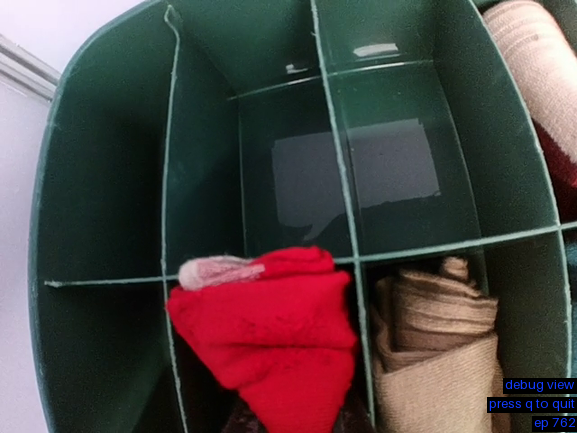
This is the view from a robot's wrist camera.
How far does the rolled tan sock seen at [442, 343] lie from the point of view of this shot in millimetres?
90

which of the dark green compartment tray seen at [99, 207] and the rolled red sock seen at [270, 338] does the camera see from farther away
dark green compartment tray

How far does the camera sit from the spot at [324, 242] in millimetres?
148

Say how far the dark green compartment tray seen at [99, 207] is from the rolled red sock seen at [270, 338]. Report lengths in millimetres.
114

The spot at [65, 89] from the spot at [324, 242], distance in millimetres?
151

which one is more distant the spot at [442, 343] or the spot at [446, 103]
spot at [446, 103]

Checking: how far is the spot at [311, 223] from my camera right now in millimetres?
151

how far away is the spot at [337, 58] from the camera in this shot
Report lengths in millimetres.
151

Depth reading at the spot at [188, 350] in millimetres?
102

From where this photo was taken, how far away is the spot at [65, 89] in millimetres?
106

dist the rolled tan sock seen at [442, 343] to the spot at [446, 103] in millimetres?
123

